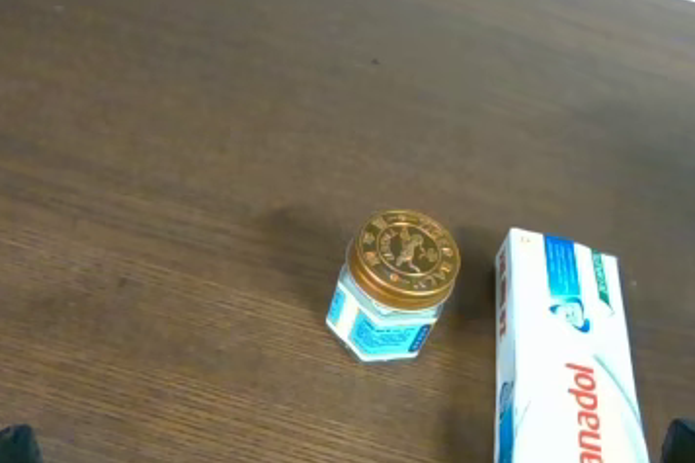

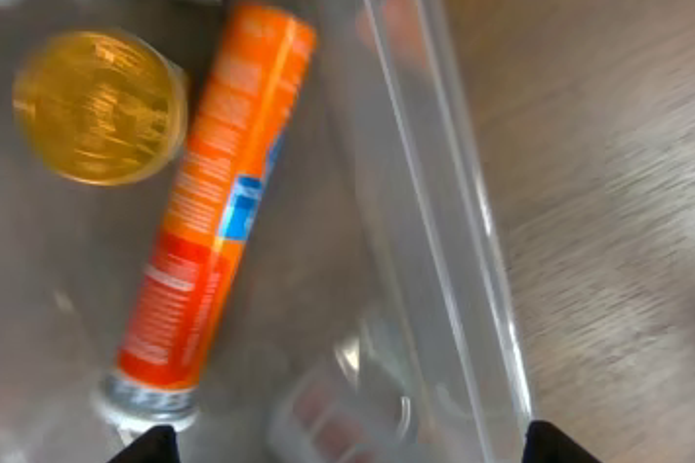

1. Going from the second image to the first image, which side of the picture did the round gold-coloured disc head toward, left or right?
right
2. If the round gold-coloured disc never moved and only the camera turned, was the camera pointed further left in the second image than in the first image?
no
